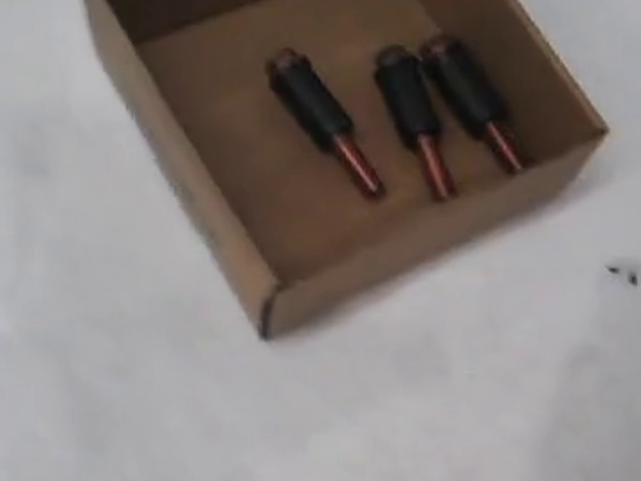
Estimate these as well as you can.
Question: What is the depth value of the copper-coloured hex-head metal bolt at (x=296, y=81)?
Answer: I'd say 0.370 metres.

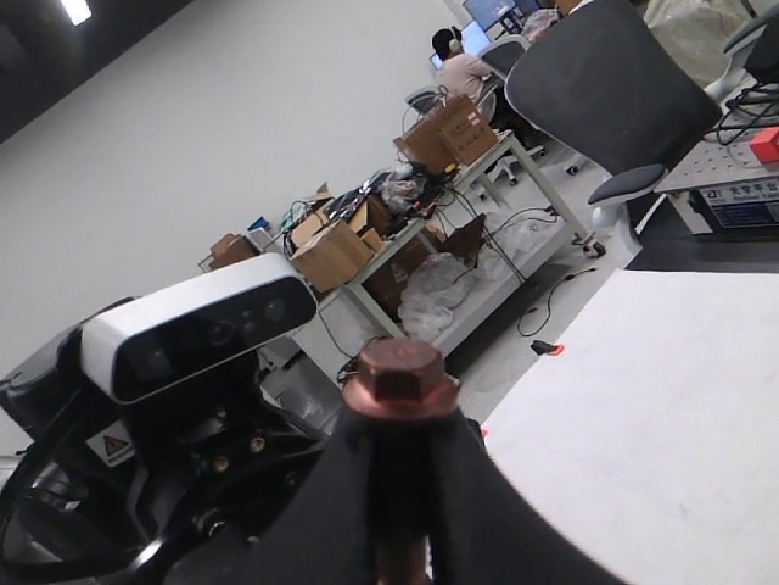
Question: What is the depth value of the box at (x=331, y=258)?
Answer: I'd say 2.386 metres.

